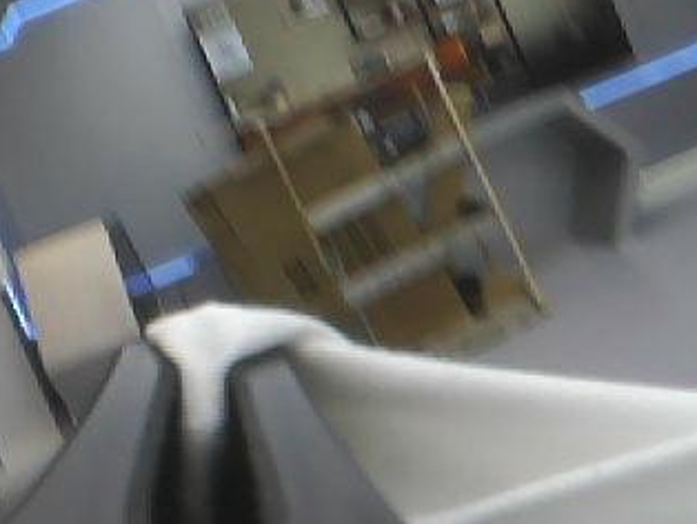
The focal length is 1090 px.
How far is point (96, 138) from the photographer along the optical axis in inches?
214.46

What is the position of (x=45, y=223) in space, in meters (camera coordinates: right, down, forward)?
(-1.509, -0.183, 5.375)

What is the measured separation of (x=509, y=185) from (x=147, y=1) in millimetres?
2038

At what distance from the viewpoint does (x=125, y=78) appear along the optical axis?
5475mm

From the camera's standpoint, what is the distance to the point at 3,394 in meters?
5.088

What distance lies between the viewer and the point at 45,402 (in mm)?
5116

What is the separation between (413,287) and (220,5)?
6.245 ft

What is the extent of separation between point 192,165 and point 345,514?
5.497 metres

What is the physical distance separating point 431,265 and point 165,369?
447.6cm

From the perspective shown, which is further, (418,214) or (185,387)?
(418,214)

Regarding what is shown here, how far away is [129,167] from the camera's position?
545.5 centimetres

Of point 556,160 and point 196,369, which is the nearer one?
point 196,369

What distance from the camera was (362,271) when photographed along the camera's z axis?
14.842 ft

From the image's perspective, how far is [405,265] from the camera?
14.940 feet

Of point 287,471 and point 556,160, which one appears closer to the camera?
point 287,471

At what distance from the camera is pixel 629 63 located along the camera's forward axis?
5618mm

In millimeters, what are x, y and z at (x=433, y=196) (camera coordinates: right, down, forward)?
(347, -271, 4579)

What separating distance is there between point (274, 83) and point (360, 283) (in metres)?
1.428

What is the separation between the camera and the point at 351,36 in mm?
5518

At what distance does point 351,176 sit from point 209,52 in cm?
143.3

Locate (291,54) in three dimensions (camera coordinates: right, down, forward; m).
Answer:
(-0.277, -1.047, 5.489)
